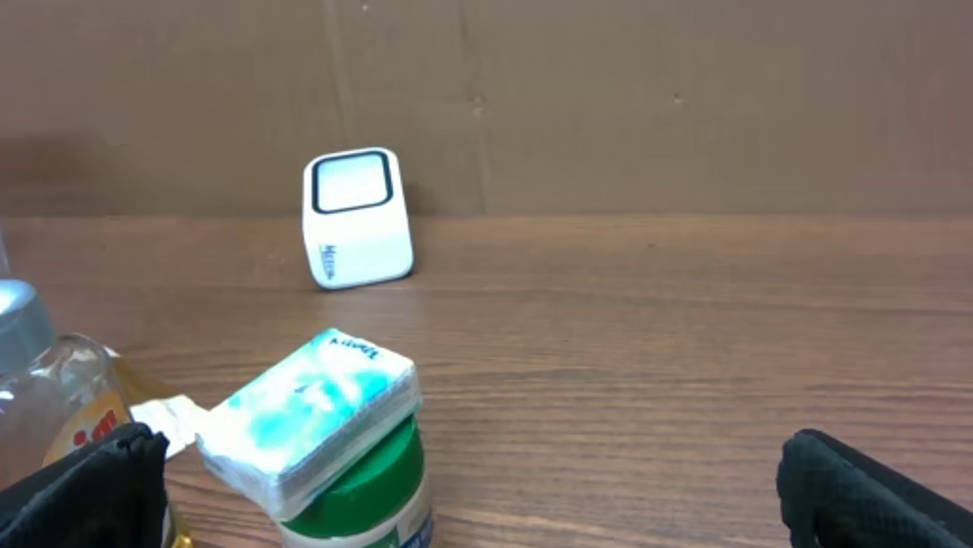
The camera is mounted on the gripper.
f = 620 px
Would a rule saying the gripper must be to the left of the green-lidded jar, in the camera's view, be satisfied?
no
To crop the teal packet at (301,422) out of the photo while keeping the green-lidded jar, which edge should you trim from: bottom or top?
top
Which way should a virtual pan shift the view, left or right, so that the teal packet at (301,422) drifts toward the centre?
left
